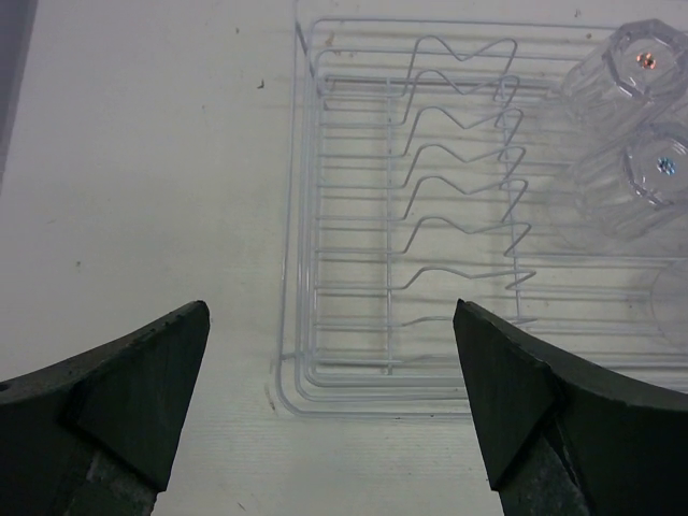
Q1. How far off is pixel (592, 389) from whoever took this picture? Tell me briefly.
A1. Seen from the camera, pixel (592, 389) lies at a depth of 7.6 cm.

Q2. Quick one: pixel (70, 400) nearer the lens than pixel (240, 132)?
A2. Yes

Q3. Let me check the distance from pixel (171, 142) to pixel (275, 111). Tell me briefly.
A3. Straight-line distance, pixel (171, 142) to pixel (275, 111): 10.3 cm.

Q4. Please tell me the depth of pixel (240, 133) as seen from the camera. Tell me briefly.
A4. Along the camera's viewing axis, pixel (240, 133) is 39.7 cm out.

Q5. Between pixel (240, 132) and pixel (240, 133), how far is it? Tell me briefly.
A5. From pixel (240, 133) to pixel (240, 132) it is 0.1 cm.

Q6. Depth of pixel (171, 142) from the viewer? Tell me briefly.
A6. From the viewpoint of this photo, pixel (171, 142) is 39.4 cm away.

